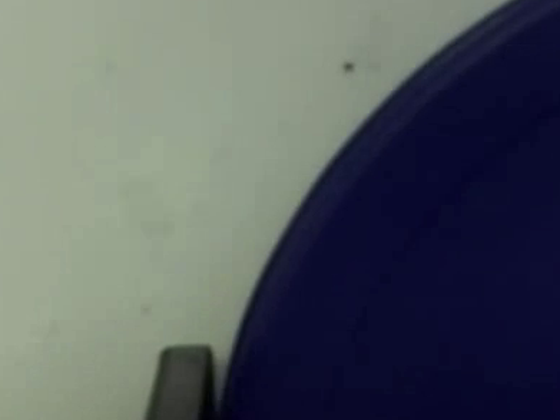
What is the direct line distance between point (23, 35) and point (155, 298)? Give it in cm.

4.4cm

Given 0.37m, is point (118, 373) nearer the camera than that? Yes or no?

yes

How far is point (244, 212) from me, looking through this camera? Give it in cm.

16.3cm

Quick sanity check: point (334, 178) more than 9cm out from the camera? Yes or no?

yes

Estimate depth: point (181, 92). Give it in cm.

15.9cm

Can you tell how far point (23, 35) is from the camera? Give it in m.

0.157m

